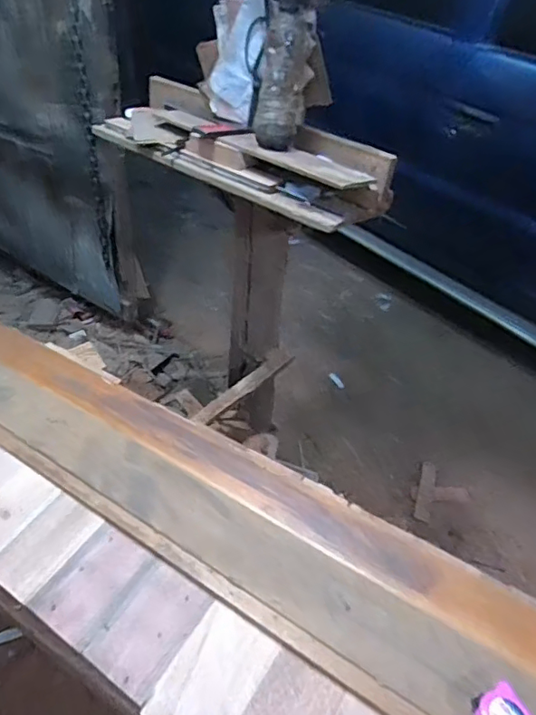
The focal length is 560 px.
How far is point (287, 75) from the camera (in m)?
0.928
